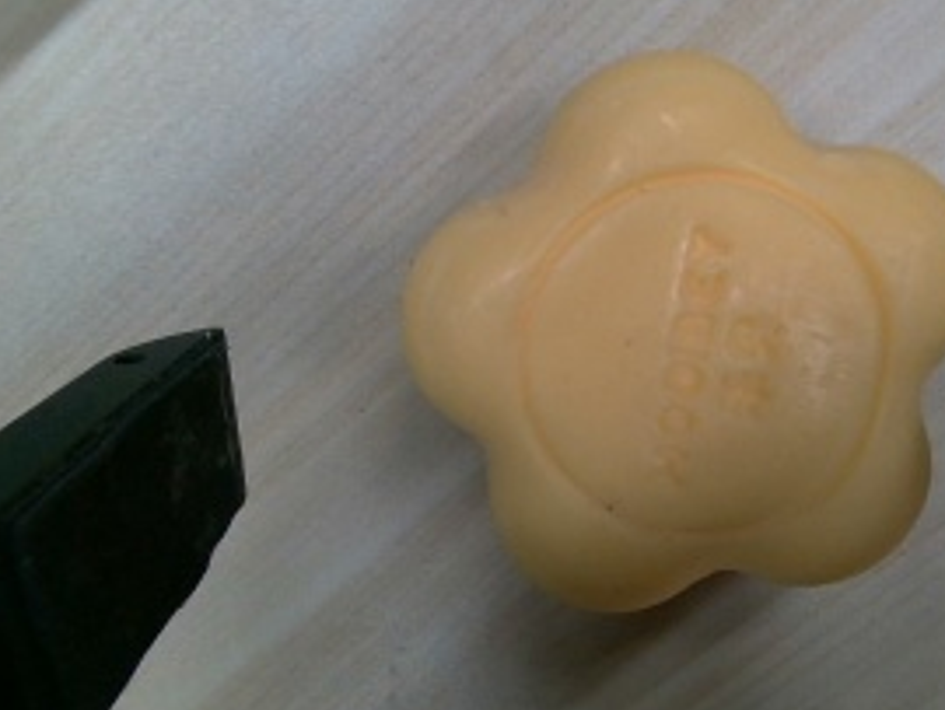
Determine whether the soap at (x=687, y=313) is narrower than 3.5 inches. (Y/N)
Y.

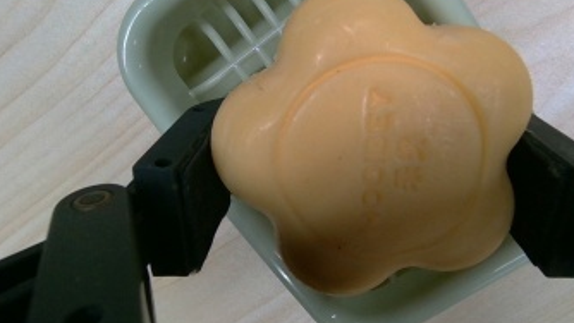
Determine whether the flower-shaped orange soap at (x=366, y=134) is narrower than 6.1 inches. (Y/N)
Y.

